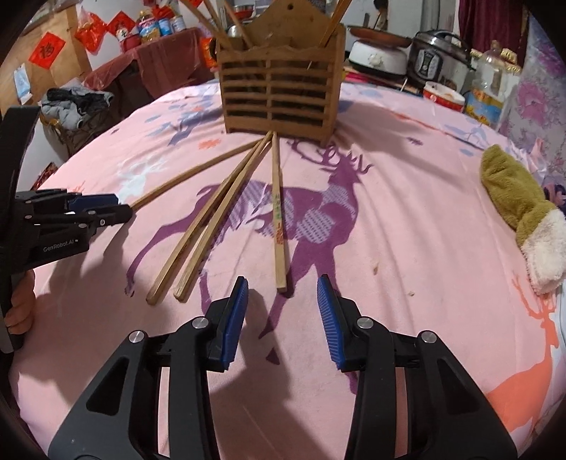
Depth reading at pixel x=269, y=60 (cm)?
18.8
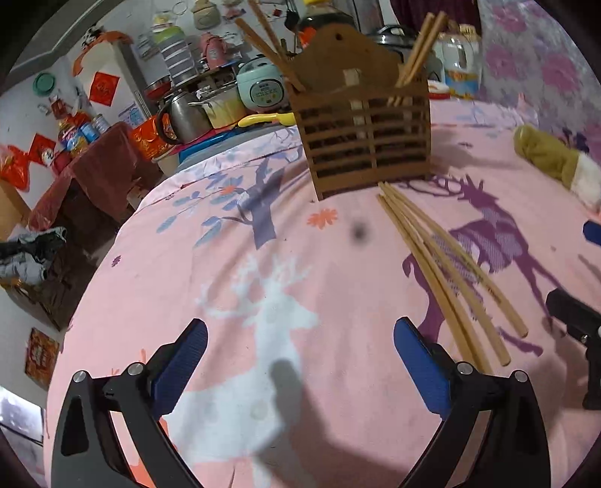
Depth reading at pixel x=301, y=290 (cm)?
17.1
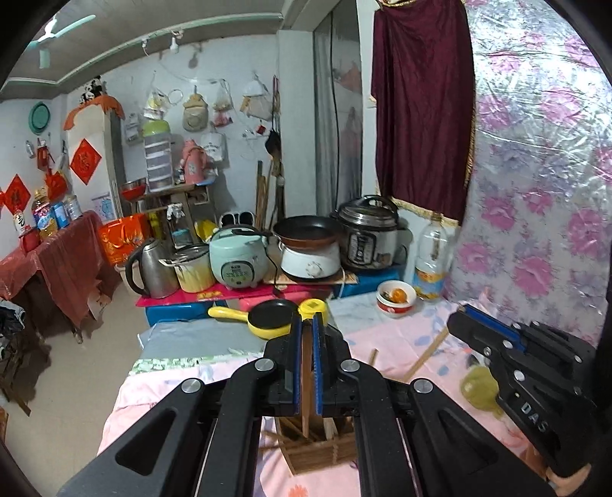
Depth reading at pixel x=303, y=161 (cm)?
200.4
